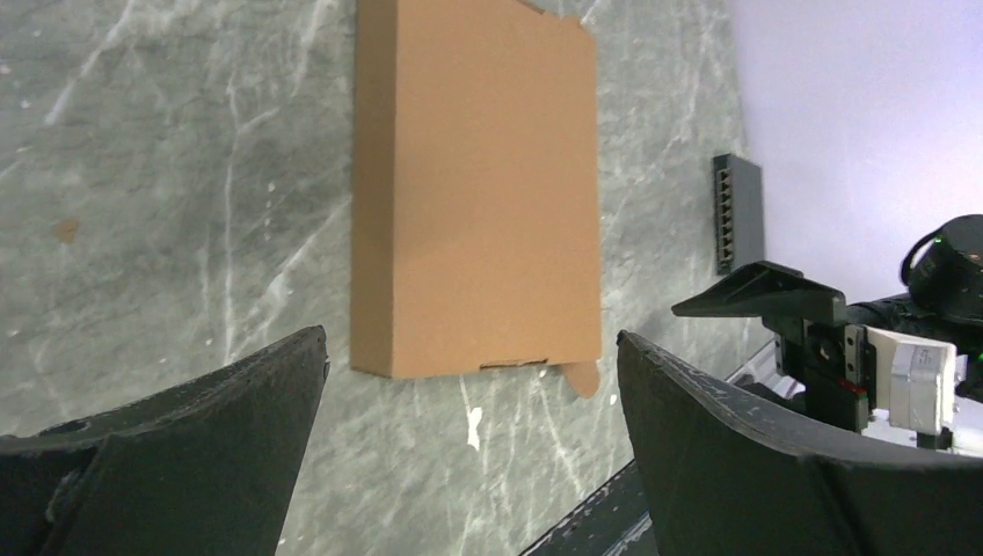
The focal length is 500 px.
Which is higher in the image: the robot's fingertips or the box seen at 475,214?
the box seen at 475,214
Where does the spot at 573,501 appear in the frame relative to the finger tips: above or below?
below
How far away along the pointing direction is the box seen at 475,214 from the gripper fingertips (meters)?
approximately 0.152 m
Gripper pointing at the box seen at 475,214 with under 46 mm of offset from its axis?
no
